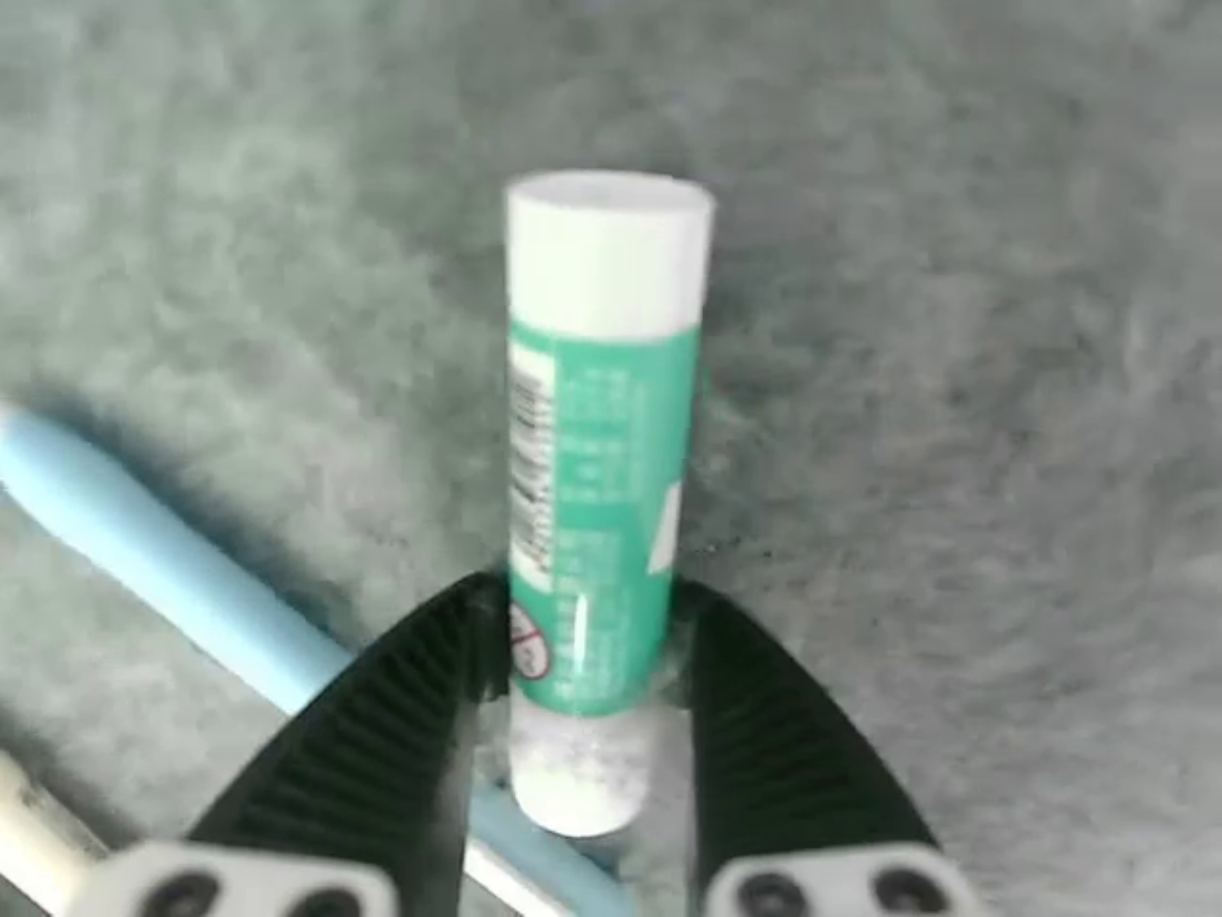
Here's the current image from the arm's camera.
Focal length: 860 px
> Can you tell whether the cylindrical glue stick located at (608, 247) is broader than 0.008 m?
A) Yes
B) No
A) Yes
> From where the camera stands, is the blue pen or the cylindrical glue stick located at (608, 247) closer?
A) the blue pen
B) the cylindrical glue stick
B) the cylindrical glue stick
